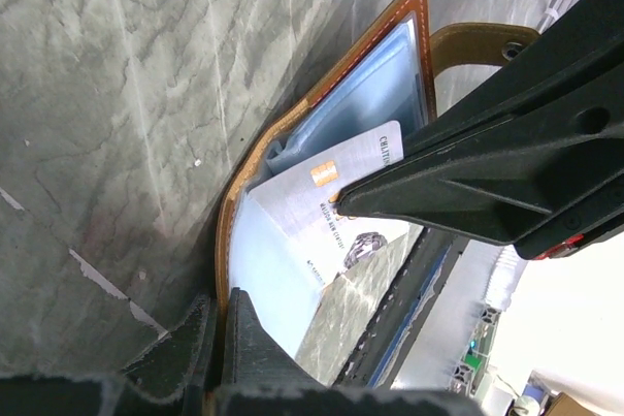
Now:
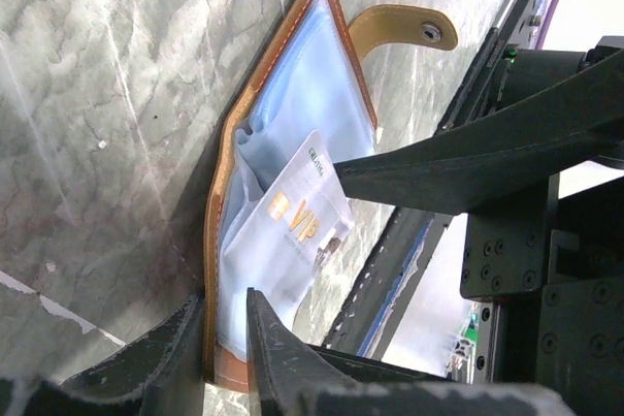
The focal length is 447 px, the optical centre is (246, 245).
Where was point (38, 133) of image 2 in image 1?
[150, 150]
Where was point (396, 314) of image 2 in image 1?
[411, 337]
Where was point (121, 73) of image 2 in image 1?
[220, 98]
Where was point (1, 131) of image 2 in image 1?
[122, 147]
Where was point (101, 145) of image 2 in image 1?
[197, 163]
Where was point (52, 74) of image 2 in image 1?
[168, 97]
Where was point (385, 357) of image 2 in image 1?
[397, 378]
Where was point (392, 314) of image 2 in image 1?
[408, 336]
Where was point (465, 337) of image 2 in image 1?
[465, 362]
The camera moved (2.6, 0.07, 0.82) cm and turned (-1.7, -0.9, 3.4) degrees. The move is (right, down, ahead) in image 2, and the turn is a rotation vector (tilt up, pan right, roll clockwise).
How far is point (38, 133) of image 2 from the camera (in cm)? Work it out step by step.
Same point in image 1: (150, 150)
Lens distortion: small
Without the rotation = (150, 150) rotated by (1.7, 0.9, -3.4) degrees = (151, 142)
Disparity in x = 151 − 38 = 113 px
Pixels from centre = 151 − 246 = -95 px
Depth = (focal length × move right − pixels from centre × move ahead) / disparity = (447 × 2.6 − (-95) × 0.82) / 113 = (1162.2 − (-77.9)) / 113 = 1240.1 / 113 = 11.0 cm
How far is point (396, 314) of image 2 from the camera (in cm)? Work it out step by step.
Same point in image 1: (411, 337)
Lens distortion: small
Without the rotation = (411, 337) rotated by (1.7, 0.9, -3.4) degrees = (423, 314)
Disparity in x = 423 − 396 = 27 px
Pixels from centre = 423 − 246 = 177 px
Depth = (focal length × move right − pixels from centre × move ahead) / disparity = (447 × 2.6 − 177 × 0.82) / 27 = (1162.2 − 145.14) / 27 = 1017.06 / 27 = 37.7 cm
